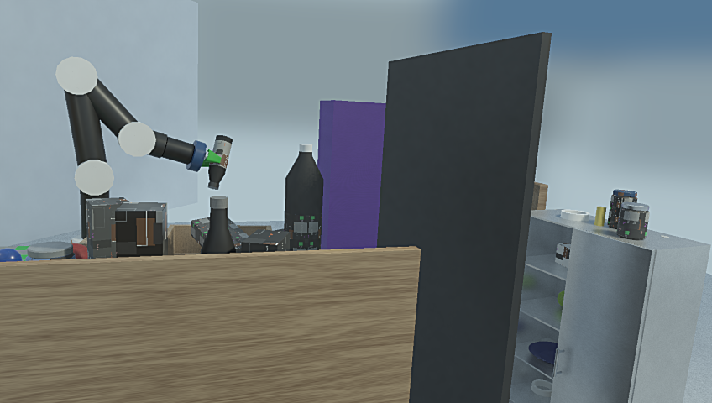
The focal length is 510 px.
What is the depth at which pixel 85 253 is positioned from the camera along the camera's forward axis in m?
1.097

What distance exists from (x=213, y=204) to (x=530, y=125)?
589 mm

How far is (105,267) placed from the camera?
0.651 meters

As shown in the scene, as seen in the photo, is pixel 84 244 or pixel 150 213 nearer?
pixel 150 213

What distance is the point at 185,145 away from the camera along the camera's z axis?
4.471ft

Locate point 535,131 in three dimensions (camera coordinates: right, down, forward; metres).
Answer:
(0.332, -0.130, 0.946)

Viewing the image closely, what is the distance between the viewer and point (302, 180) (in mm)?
1135

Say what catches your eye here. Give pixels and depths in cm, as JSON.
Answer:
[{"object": "bottle", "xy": [304, 202], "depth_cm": 114.3}]

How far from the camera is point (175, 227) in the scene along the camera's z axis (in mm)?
1323

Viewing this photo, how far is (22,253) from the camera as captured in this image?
4.162ft

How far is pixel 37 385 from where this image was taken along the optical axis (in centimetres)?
65.0

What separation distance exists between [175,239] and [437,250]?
0.678 m

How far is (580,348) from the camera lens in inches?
66.99

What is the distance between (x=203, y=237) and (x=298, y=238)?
0.703ft

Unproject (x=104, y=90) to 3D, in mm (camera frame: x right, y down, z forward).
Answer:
(-616, -272, 1251)

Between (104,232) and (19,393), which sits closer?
(19,393)

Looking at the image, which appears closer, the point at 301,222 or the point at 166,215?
the point at 166,215

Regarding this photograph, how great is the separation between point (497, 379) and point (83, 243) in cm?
95.5
